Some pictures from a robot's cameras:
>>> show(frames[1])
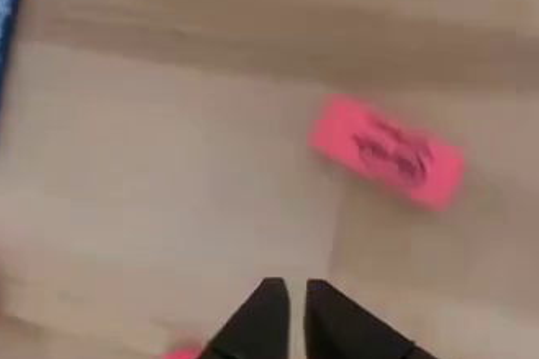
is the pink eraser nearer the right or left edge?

Right

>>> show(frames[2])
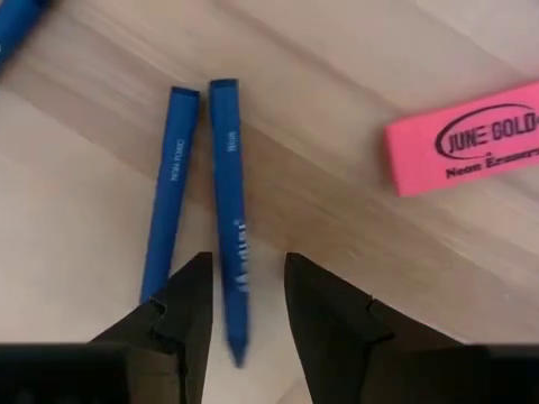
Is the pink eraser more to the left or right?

Right

